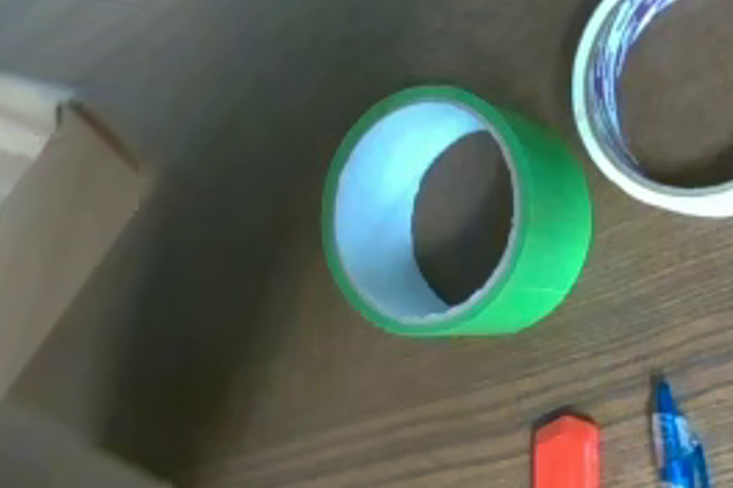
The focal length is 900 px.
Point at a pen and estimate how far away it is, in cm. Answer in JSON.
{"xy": [676, 442], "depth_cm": 31.0}
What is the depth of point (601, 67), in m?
0.326
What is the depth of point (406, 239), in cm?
37.8
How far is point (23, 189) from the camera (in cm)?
26.3
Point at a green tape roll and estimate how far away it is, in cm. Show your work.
Location: (412, 126)
Edge pixels: (323, 210), (590, 210)
Size in pixels = 590 - 323 = 267 px
Actual size ≈ 9.9 cm
Distance = focal length · actual size / size in pixels = 900 · 9.9 / 267 = 33.4 cm
